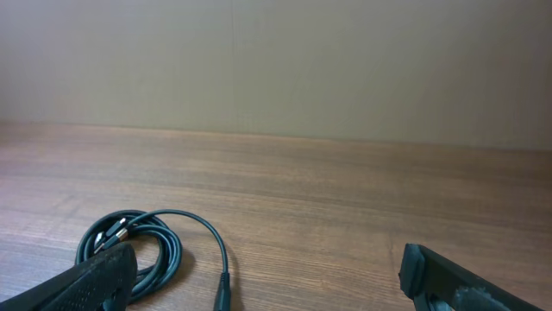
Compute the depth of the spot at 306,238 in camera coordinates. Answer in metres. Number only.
0.350
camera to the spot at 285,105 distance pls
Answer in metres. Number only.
0.609
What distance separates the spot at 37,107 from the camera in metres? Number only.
0.747
